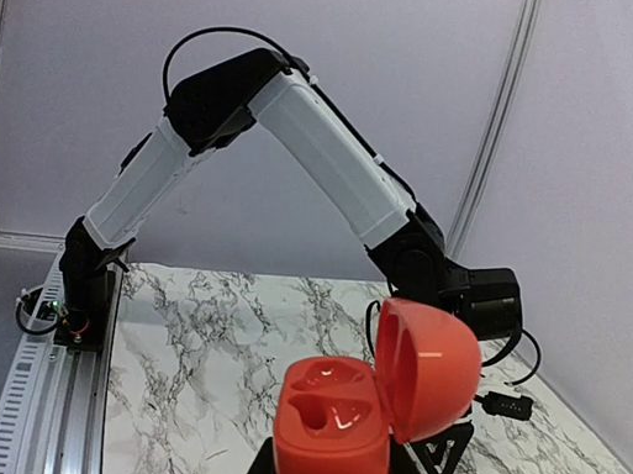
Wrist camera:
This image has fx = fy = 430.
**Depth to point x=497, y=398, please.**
Somewhere near 0.407 metres.

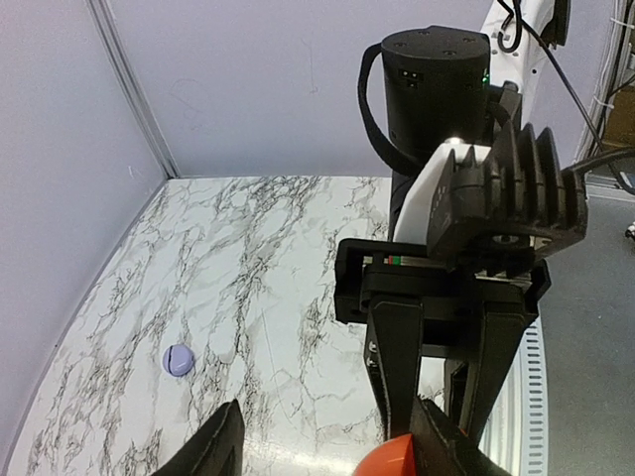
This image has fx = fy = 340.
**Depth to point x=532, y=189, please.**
Somewhere near 0.062 metres.

